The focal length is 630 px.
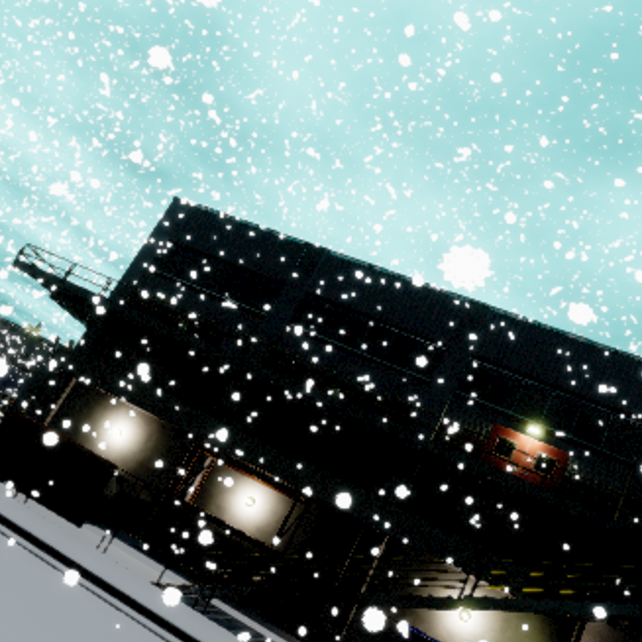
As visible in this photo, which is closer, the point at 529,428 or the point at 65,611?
the point at 65,611

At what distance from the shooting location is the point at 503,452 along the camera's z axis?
79.5 feet

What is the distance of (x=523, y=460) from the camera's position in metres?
23.9

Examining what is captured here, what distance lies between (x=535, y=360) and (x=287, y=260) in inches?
475

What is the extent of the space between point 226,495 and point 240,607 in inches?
196

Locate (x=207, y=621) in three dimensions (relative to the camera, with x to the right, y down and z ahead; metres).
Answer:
(-2.77, 7.34, 14.97)

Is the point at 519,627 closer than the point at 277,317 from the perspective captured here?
Yes

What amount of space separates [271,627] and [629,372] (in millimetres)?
16585

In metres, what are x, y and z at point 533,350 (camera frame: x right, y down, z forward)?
(8.71, 1.28, 25.85)

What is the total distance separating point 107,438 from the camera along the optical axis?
27555 millimetres

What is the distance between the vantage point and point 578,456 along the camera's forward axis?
77.7ft

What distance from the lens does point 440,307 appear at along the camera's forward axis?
27.5m

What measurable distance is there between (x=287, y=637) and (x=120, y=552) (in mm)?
6232

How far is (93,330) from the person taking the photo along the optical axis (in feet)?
98.3

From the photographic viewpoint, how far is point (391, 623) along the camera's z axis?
73.1ft

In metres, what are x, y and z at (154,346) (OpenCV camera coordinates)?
(-7.78, 1.27, 29.21)

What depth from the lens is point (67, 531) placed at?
1817cm

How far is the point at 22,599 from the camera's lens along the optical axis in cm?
1010

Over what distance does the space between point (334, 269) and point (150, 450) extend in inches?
455

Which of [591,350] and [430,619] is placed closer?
[430,619]

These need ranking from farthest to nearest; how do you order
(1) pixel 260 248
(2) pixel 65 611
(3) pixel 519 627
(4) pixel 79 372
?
(1) pixel 260 248 → (4) pixel 79 372 → (3) pixel 519 627 → (2) pixel 65 611

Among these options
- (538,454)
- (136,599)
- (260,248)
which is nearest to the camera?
(136,599)

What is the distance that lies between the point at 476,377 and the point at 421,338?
285 cm
